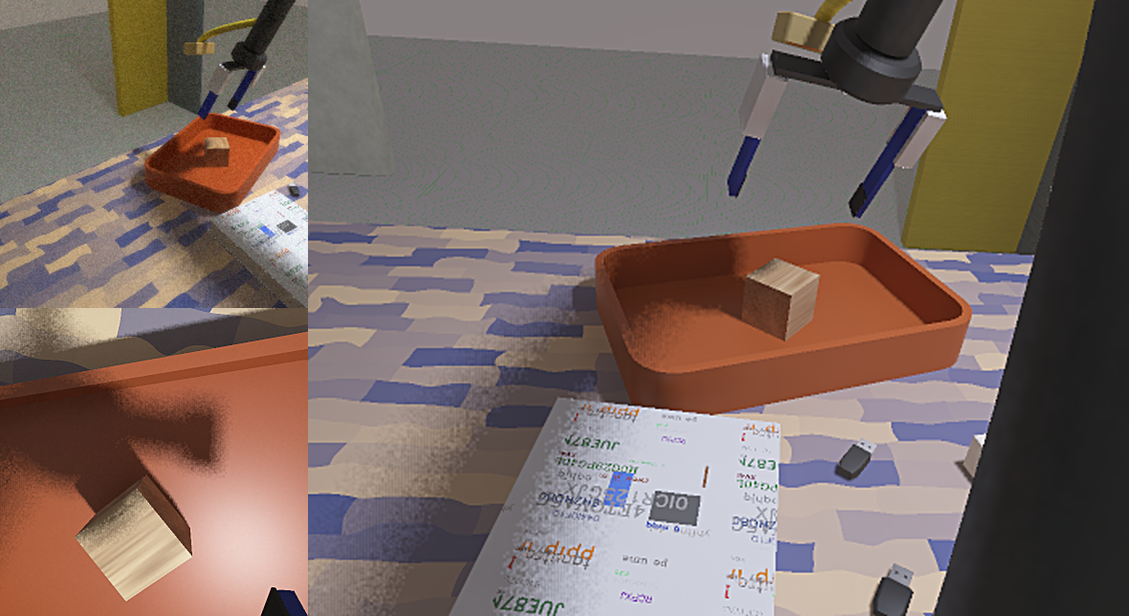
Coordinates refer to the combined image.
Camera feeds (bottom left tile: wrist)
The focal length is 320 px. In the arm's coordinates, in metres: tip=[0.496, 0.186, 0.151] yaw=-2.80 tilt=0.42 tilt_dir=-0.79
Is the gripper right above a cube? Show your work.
Cube: at (137, 539)
Going straight down, the gripper lands at: (139, 533)
Gap right in the image ≈ -0.001 m
Gap up in the image ≈ -0.003 m
Image right, in the arm's axes = (cos(yaw), sin(yaw)) = (cos(-2.80), sin(-2.80)) = (-0.942, -0.335)
Image up, in the arm's axes = (-sin(yaw), cos(yaw)) = (0.335, -0.942)
Move = gap right × image right + gap up × image up = -0.001 × (-0.942, -0.335) + (-0.003) × (0.335, -0.942) = (0.000, 0.003) m
Target = tip + move = (0.496, 0.186) + (0.000, 0.003) = (0.496, 0.189) m
Distance to move = √(0.000² + 0.003²) = 0.003 m
Lined up (within 0.02 m)? 0.003 < 0.02, so yes
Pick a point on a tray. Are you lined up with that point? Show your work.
Tray: at (222, 469)
Going straight down, the gripper lands at: (139, 533)
Gap right in the image ≈ 0.048 m
Gap up in the image ≈ 0.032 m
Image right, in the arm's axes = (cos(yaw), sin(yaw)) = (cos(-2.80), sin(-2.80)) = (-0.942, -0.335)
Image up, in the arm's axes = (-sin(yaw), cos(yaw)) = (0.335, -0.942)
Move = gap right × image right + gap up × image up = 0.048 × (-0.942, -0.335) + 0.032 × (0.335, -0.942) = (-0.034, -0.046) m
Target = tip + move = (0.496, 0.186) + (-0.034, -0.046) = (0.462, 0.140) m
Distance to move = √((-0.034)² + (-0.046)²) = 0.057 m
Lined up (within 0.02 m)? 0.057 ≥ 0.02, so no
